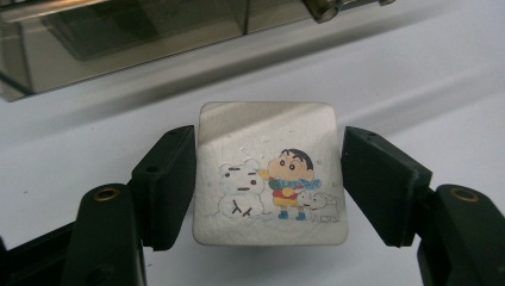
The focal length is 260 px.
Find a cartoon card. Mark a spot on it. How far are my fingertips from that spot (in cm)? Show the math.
Where the fingertips would meet: at (275, 147), depth ≈ 11.2 cm
Cartoon card: at (268, 192), depth ≈ 9.3 cm
Forward = object depth - fingertip depth = 9.3 - 11.2 = -1.9 cm
Right of the fingertips ≈ -0.4 cm
Down from the fingertips ≈ 1.6 cm
Distance = sqrt(forward^2 + right^2 + down^2) = sqrt((-1.9)^2 + (-0.4)^2 + 1.6^2) = 2.5 cm
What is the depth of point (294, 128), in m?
0.102
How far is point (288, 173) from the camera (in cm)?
9.6
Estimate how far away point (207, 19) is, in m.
0.079
